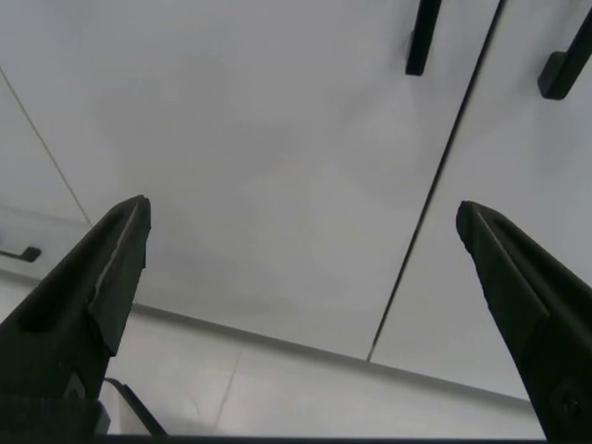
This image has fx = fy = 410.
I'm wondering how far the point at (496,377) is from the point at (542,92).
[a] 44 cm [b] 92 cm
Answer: a
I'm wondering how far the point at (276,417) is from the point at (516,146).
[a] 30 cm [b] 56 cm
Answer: b
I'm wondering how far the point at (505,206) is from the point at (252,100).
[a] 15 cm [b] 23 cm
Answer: b
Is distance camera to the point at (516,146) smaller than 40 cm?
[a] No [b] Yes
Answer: b
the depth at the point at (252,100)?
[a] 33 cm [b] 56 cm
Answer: a
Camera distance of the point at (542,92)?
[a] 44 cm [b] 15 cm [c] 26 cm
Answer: c
